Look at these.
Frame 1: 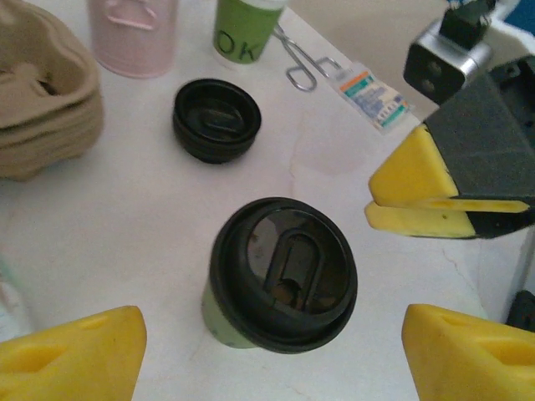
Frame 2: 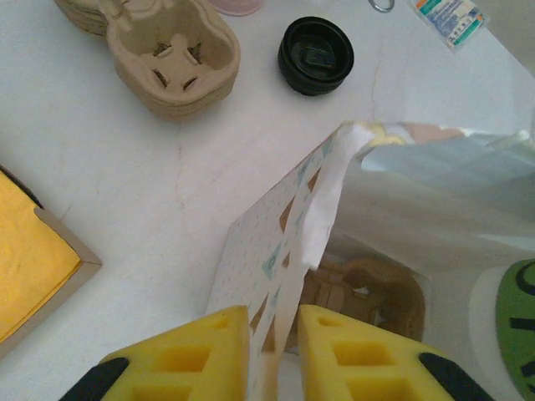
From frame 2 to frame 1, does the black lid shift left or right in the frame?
Left
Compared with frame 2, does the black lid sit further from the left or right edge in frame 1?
Right
